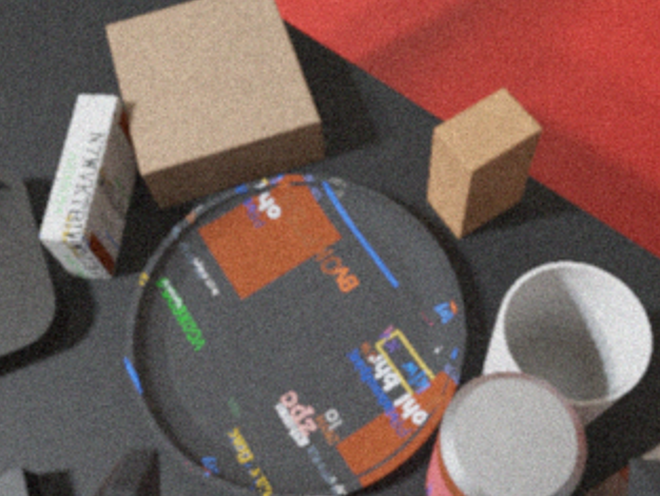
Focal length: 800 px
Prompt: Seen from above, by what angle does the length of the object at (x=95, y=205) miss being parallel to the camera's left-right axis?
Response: approx. 85 degrees

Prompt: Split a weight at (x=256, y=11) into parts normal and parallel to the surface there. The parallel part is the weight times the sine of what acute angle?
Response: approx. 0 degrees

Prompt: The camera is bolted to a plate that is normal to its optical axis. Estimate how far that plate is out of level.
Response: approx. 25 degrees

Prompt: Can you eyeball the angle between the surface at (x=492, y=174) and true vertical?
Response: approx. 0 degrees

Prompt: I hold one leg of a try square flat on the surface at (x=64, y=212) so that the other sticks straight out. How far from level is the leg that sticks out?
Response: approx. 90 degrees

